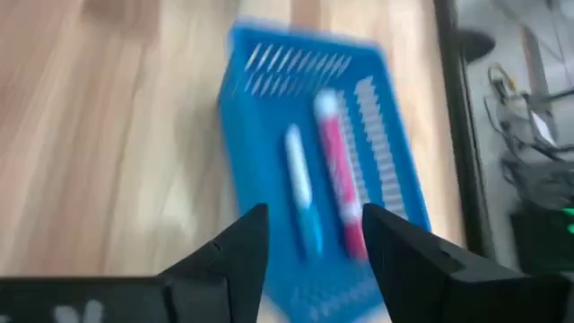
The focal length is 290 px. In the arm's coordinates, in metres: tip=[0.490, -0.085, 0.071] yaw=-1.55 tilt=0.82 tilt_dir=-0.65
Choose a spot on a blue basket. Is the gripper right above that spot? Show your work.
Blue basket: at (315, 157)
Spot straight below the gripper: (231, 222)
Error right in the image ≈ 0.061 m
Error up in the image ≈ 0.049 m
Image right, in the arm's axes = (cos(yaw), sin(yaw)) = (cos(-1.55), sin(-1.55)) = (0.021, -1.000)
Image up, in the arm's axes = (-sin(yaw), cos(yaw)) = (1.000, 0.021)
Move = error right * image right + error up * image up = 0.061 * (0.021, -1.000) + 0.049 * (1.000, 0.021) = (0.050, -0.060) m
Target = tip + move = (0.490, -0.085) + (0.050, -0.060) = (0.540, -0.145) m
Length of the move = sqrt(0.050^2 + (-0.060)^2) = 0.078 m
Lined up (within 0.02 m)? 0.078 >= 0.02, so no
